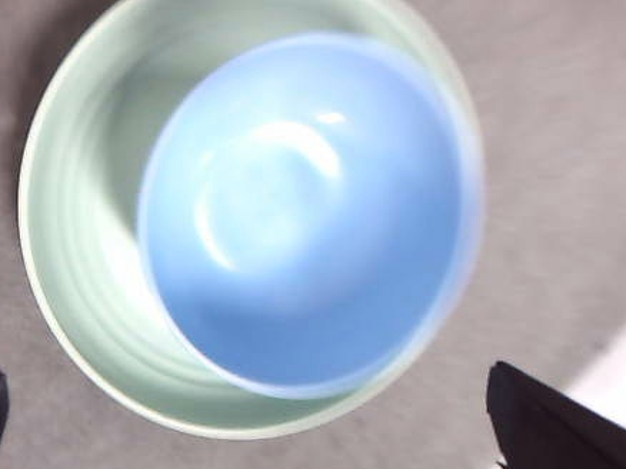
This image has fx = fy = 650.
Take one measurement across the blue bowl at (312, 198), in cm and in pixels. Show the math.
Physical span ≈ 13.5 cm
Edges: (231, 60), (393, 362)
Span in the image = sqrt((393 - 231)^2 + (362 - 60)^2) = 343 px
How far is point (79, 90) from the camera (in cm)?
25.3
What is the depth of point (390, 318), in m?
0.27
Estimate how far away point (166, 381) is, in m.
0.29
